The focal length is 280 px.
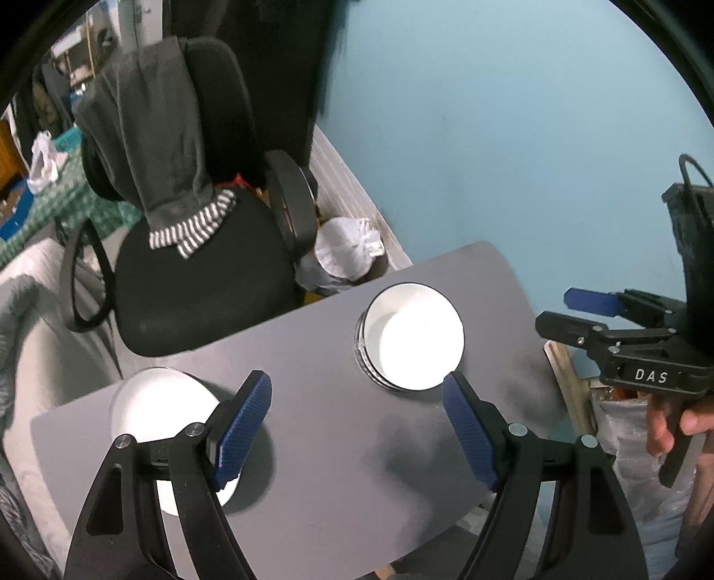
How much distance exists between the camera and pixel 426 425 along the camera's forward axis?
1.052ft

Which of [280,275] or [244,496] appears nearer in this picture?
[244,496]

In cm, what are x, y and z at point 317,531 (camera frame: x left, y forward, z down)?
(4.7, 24.2, 27.7)

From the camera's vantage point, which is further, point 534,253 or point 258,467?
point 534,253

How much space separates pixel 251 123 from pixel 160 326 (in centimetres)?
48.4

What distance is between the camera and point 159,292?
19.84 inches

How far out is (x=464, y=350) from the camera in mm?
370

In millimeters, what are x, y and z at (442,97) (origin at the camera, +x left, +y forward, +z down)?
(-162, 397, -387)

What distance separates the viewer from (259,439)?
0.273m

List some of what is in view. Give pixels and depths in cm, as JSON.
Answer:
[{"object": "white bag", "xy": [348, 250], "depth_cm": 77.9}, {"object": "grey table", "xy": [321, 446], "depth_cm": 28.6}, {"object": "blue wall", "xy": [513, 134], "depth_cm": 32.3}, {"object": "black office chair", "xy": [197, 268], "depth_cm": 54.7}]

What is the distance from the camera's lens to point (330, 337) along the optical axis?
33.6 cm

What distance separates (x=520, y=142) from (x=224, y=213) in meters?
0.639

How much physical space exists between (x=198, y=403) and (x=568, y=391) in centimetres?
57.0

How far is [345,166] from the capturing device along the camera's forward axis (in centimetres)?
83.5

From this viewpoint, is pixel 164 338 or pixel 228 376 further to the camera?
pixel 164 338

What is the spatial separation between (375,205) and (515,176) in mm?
479

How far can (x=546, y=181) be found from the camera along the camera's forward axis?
31.5 cm

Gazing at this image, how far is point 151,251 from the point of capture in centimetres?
53.0
